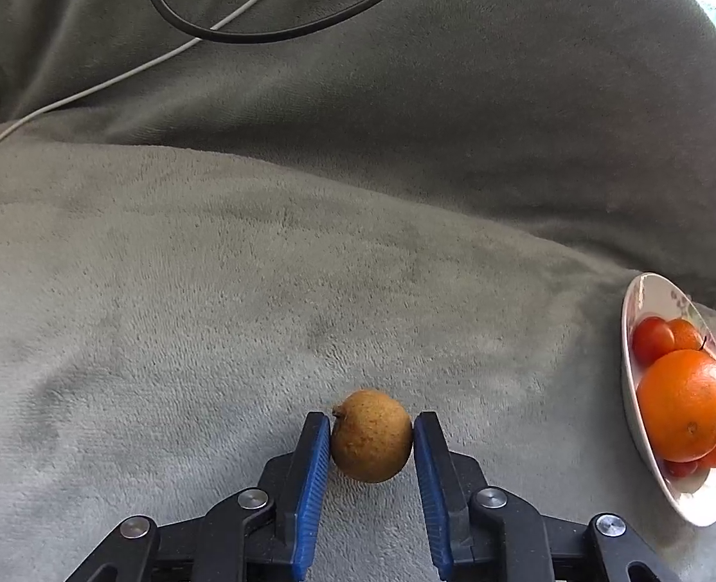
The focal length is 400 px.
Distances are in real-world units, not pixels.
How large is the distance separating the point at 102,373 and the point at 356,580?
114 mm

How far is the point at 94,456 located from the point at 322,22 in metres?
0.153

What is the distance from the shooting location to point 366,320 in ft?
0.535

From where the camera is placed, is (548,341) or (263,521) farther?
(548,341)

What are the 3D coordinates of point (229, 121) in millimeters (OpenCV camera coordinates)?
(-68, -89, 187)

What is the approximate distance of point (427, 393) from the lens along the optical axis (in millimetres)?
155

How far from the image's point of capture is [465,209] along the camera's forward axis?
0.829ft

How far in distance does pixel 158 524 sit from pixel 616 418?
233 mm

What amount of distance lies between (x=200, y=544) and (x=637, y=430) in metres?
0.199

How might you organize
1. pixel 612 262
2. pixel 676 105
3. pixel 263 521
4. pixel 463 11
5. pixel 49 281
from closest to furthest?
pixel 263 521, pixel 49 281, pixel 463 11, pixel 676 105, pixel 612 262

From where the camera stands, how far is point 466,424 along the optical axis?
0.508ft

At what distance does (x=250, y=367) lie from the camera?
0.137 m

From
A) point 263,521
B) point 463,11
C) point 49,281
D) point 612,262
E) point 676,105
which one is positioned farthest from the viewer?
point 612,262

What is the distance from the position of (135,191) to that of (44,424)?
0.346ft

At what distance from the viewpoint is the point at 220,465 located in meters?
0.117

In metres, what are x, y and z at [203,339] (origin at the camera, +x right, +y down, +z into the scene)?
(-0.056, 0.017, 0.135)

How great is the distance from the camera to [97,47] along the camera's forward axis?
0.477 ft

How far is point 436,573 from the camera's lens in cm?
11.8

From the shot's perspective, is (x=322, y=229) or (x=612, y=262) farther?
(x=612, y=262)

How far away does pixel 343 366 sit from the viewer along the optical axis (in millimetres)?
150

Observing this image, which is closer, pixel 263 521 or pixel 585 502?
pixel 263 521

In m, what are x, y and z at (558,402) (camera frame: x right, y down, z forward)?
(0.101, 0.055, 0.176)

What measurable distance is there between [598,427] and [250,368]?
181mm
